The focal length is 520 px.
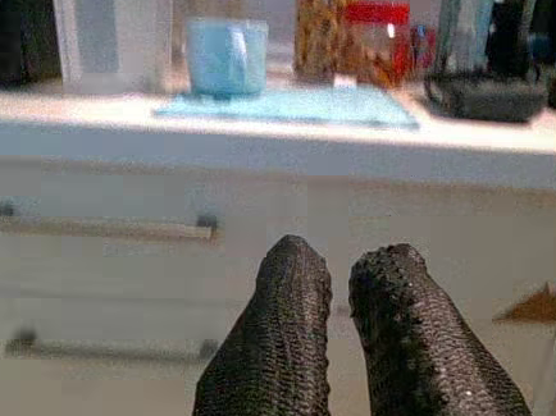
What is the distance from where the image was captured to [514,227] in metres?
0.414

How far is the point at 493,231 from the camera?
1.364 feet

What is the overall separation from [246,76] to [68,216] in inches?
8.73

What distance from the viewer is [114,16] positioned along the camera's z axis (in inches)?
20.20

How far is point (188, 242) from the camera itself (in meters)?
0.425

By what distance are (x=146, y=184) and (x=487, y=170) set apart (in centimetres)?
26.5

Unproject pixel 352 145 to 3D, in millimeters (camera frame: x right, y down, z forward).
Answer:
(57, -47, 393)

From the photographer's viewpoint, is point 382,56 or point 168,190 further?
point 382,56

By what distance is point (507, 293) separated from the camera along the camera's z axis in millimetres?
437

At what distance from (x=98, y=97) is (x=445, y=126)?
328mm

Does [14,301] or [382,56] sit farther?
[382,56]

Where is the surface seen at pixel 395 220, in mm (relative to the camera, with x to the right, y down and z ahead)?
(95, 11, 414)

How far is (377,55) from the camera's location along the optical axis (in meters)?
0.658

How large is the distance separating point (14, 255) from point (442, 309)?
44.3 cm

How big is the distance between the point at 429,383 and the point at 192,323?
1.348 ft

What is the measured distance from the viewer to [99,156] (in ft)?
1.321

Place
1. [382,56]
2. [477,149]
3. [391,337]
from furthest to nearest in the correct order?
[382,56], [477,149], [391,337]

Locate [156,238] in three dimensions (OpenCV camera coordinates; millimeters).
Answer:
(-97, 25, 426)

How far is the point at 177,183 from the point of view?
0.409 m

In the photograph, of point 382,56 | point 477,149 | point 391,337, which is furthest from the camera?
point 382,56

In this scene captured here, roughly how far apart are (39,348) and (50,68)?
316 mm

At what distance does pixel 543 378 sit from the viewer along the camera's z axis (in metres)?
0.467

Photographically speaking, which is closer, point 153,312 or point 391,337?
point 391,337
